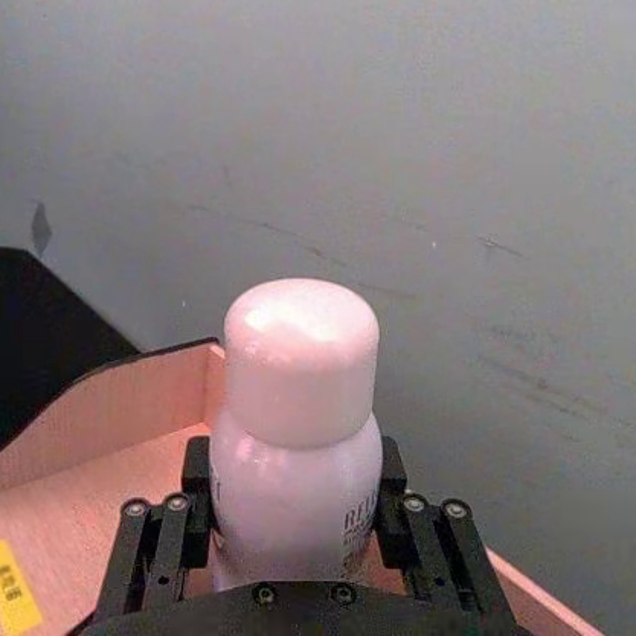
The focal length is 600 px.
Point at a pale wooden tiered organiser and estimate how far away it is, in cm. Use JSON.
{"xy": [106, 446], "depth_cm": 32.9}
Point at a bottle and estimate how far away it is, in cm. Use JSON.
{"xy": [295, 441], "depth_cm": 12.5}
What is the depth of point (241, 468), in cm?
13.2
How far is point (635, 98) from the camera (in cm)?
24.1
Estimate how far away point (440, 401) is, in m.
0.341
